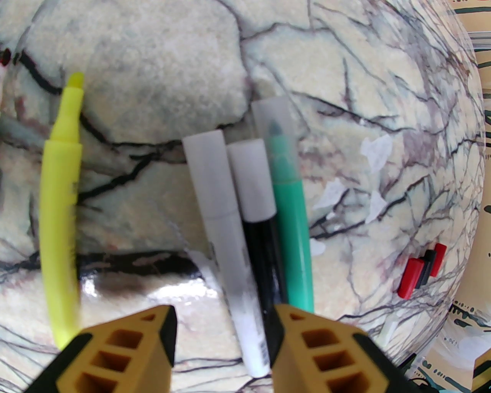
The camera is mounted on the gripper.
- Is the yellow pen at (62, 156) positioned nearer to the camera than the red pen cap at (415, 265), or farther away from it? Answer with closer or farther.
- closer
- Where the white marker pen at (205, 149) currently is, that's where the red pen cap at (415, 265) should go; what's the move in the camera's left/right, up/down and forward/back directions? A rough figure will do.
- left 7 inches; up 3 inches; back 3 inches
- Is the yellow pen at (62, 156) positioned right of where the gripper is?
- no
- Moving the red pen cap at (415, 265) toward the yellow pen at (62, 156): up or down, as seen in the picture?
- up
